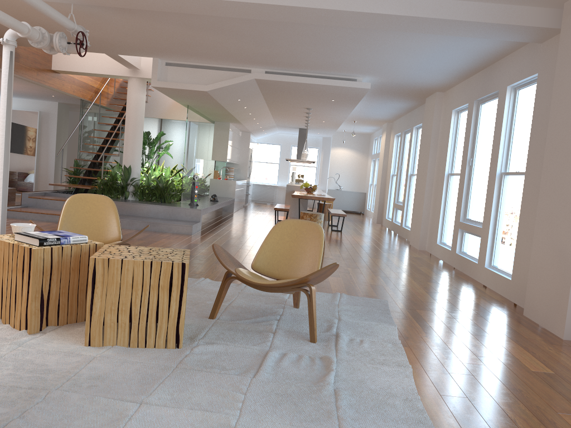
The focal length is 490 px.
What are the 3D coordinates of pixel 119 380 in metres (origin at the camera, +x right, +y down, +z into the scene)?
(-0.82, 0.82, 2.43)

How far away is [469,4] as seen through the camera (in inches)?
177

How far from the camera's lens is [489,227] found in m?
5.86

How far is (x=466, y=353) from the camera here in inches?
131

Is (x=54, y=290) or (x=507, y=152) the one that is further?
(x=507, y=152)

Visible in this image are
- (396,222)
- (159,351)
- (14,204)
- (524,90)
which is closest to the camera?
(159,351)

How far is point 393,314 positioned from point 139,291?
7.28ft

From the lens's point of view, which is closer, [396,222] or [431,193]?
[431,193]

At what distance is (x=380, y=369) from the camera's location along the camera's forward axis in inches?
113

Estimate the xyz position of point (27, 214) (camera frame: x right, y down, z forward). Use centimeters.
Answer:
(-410, 1, 786)

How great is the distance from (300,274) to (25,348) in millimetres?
1852

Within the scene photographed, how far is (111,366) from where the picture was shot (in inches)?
102

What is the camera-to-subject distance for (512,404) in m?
2.57

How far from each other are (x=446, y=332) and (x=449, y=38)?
327cm

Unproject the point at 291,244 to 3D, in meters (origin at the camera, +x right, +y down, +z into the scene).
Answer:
(0.05, 0.24, 3.86)

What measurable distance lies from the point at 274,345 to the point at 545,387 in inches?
62.9

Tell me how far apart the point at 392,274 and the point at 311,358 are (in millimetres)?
3260

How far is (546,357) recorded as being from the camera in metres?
3.39

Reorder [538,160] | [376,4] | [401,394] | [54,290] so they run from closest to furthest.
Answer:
[401,394]
[54,290]
[376,4]
[538,160]

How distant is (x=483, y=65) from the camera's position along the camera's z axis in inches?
250

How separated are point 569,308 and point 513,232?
166 cm

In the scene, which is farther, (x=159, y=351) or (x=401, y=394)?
(x=159, y=351)

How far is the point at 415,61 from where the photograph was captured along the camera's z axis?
6460mm
